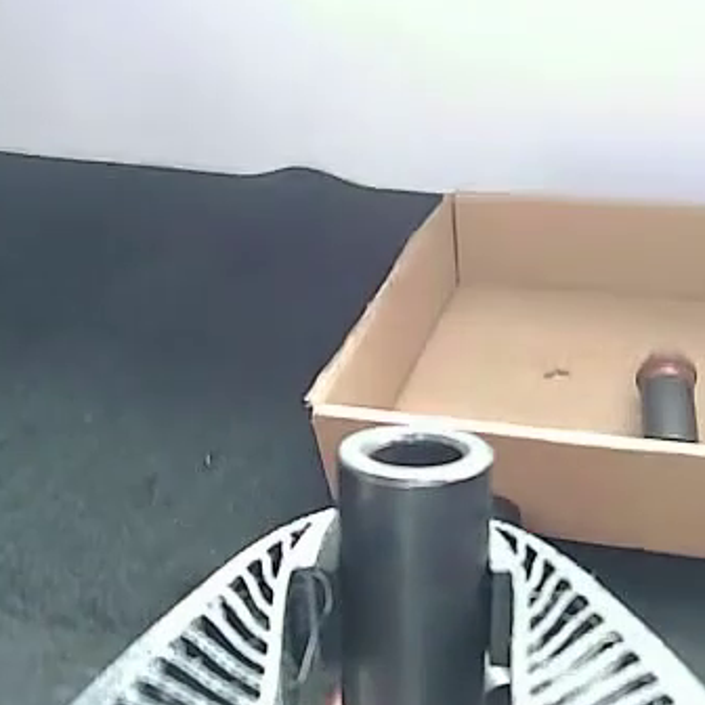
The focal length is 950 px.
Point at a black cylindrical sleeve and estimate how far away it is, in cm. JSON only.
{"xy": [412, 580], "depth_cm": 11.1}
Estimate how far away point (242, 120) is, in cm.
53.1
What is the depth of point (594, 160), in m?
0.463
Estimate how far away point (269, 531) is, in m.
0.310
